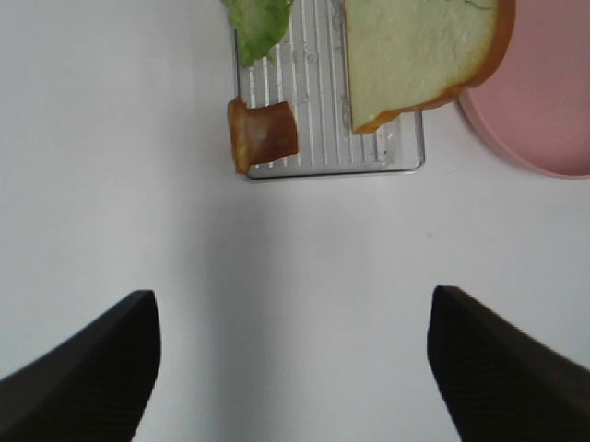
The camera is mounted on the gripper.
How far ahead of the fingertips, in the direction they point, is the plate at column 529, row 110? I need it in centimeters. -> About 29.3 cm.
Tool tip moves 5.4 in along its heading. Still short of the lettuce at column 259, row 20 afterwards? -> Yes.
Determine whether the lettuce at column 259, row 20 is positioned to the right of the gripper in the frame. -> No.
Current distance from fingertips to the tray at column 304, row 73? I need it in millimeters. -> About 276 mm.
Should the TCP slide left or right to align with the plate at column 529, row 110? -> Right.
